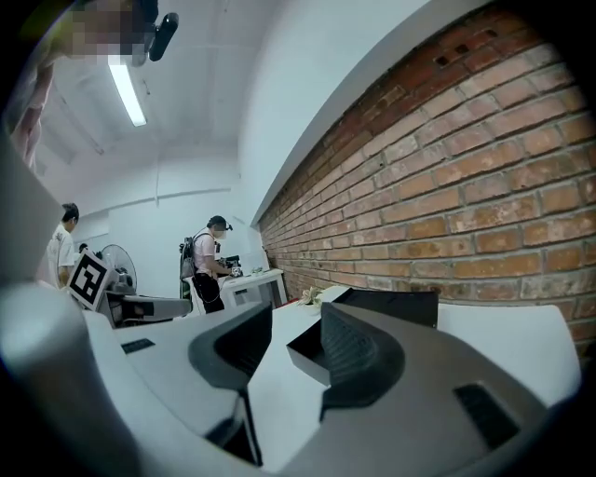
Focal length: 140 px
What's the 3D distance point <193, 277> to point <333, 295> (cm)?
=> Approx. 133.5 centimeters.
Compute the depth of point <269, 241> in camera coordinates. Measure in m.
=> Approx. 1.732 meters.
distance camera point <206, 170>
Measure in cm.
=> Approx. 201.5 centimeters.
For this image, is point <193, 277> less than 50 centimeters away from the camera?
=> No.
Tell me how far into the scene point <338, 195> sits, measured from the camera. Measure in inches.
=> Approx. 23.1 inches.
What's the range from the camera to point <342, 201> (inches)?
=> Approx. 22.7 inches.
